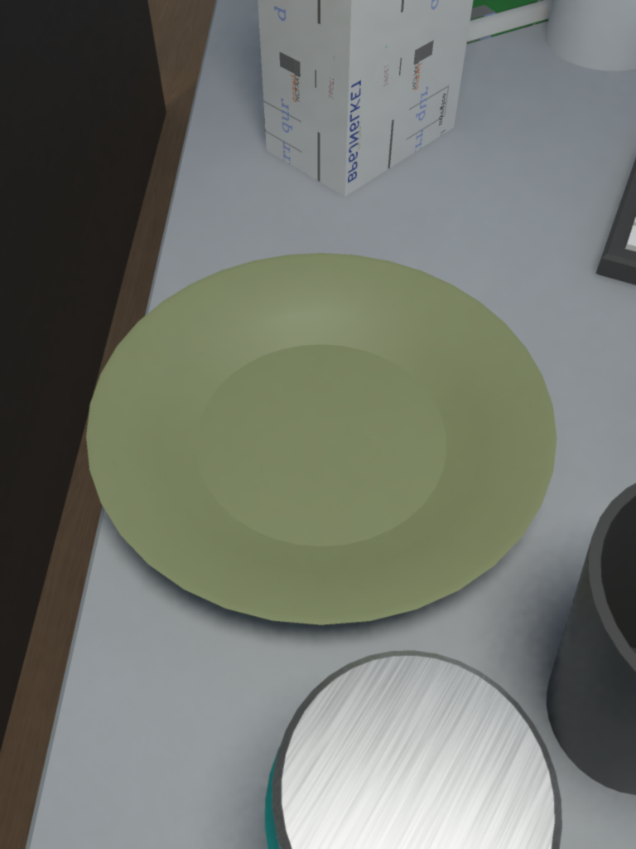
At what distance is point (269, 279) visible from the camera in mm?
367

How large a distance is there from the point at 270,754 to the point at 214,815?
2.5 centimetres

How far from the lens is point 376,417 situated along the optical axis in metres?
0.337

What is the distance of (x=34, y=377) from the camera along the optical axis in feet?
3.682

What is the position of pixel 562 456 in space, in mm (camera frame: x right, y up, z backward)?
(104, -14, -330)

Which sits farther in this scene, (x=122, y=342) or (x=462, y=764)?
(x=122, y=342)

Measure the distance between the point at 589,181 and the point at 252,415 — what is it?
25.4cm

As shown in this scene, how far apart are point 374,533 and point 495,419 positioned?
7.2 cm

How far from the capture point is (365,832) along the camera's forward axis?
152 mm

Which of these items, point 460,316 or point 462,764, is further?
point 460,316

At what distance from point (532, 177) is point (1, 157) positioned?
2.579ft

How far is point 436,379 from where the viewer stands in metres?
0.347

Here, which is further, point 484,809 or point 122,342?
point 122,342

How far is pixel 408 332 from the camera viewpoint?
1.179ft

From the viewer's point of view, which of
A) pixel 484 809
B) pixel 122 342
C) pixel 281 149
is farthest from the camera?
pixel 281 149

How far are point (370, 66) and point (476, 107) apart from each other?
5.18 inches

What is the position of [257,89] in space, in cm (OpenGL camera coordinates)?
(-4.0, 21.8, -50.9)

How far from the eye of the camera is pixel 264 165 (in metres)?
0.457

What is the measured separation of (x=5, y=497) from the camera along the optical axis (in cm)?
102.9

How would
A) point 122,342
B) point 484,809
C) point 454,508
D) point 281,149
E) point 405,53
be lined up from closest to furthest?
point 484,809 < point 454,508 < point 122,342 < point 405,53 < point 281,149

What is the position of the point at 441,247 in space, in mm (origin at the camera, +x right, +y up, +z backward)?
(66, 94, -412)

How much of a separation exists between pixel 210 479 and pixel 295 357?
0.075 meters

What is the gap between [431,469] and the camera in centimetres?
32.1
